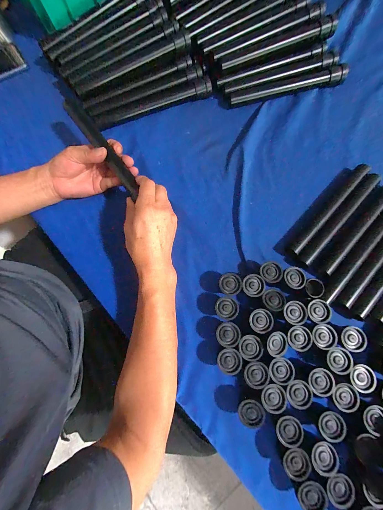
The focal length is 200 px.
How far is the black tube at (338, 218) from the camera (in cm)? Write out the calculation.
Opposite edges: (368, 173), (298, 259)
Physical size ≈ 20.0 cm
Size in pixels = √((368 - 298)² + (259 - 173)²) = 111 px
Distance = focal length × physical size / size in pixels = 200 × 20.0 / 111 = 36.0 cm
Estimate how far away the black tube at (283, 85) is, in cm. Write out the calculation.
Opposite edges: (230, 103), (348, 71)
Physical size ≈ 25.7 cm
Size in pixels = √((348 - 230)² + (103 - 71)²) = 122 px
Distance = focal length × physical size / size in pixels = 200 × 25.7 / 122 = 42.1 cm
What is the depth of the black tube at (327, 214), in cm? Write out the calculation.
Opposite edges: (365, 165), (293, 251)
Physical size ≈ 20.7 cm
Size in pixels = √((365 - 293)² + (251 - 165)²) = 112 px
Distance = focal length × physical size / size in pixels = 200 × 20.7 / 112 = 37.0 cm
